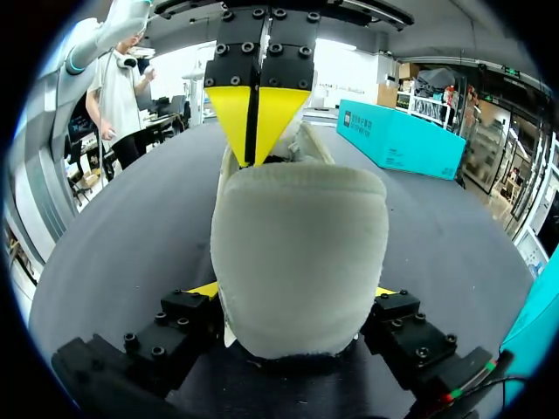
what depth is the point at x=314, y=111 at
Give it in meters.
About 1.367 m.
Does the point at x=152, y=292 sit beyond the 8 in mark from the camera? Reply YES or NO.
NO.
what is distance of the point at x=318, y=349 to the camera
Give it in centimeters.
About 6.2 cm.
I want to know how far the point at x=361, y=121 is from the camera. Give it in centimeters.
About 44.2 cm.
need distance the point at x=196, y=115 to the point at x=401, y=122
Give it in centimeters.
About 213.7 cm.
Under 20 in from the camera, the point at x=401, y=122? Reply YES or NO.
YES.
